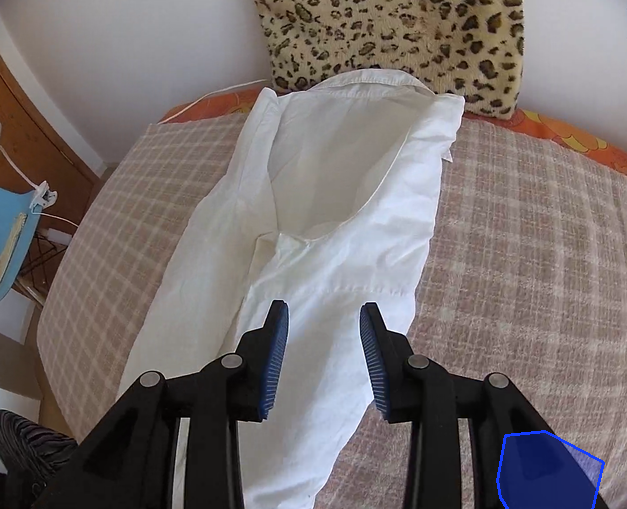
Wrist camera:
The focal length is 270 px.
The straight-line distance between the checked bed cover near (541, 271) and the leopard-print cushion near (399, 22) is 31.2 centimeters.
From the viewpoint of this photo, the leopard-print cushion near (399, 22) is 22.8 centimeters away.
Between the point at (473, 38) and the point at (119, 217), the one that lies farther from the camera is the point at (119, 217).
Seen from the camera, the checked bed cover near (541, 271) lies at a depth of 17.0 centimeters.
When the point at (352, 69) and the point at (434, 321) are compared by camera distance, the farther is the point at (352, 69).
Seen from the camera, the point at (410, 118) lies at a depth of 24.0 centimeters.
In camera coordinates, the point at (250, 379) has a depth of 7.5 centimeters.
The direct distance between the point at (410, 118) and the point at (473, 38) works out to 14.0 centimeters.
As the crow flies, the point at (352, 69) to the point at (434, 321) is 32.1 centimeters.
